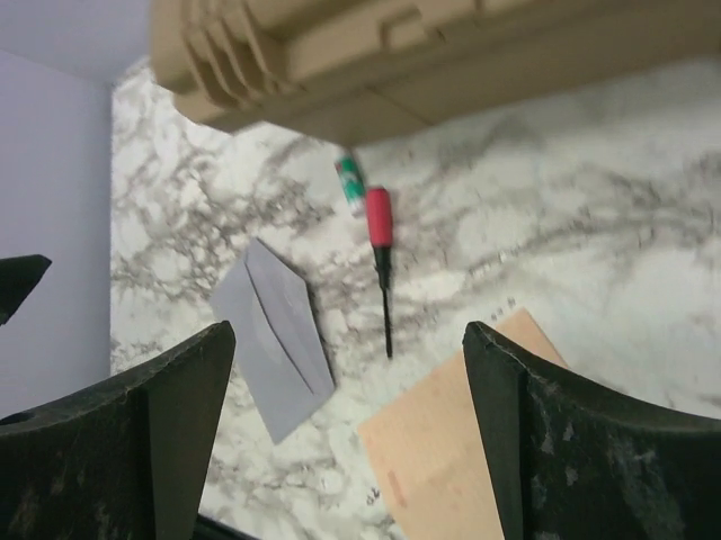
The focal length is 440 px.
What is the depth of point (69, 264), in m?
0.80
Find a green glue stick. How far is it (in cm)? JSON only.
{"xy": [346, 168], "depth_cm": 44.7}
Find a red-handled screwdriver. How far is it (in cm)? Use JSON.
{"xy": [379, 213], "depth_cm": 41.5}
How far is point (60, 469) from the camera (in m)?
0.07
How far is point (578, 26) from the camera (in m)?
0.24
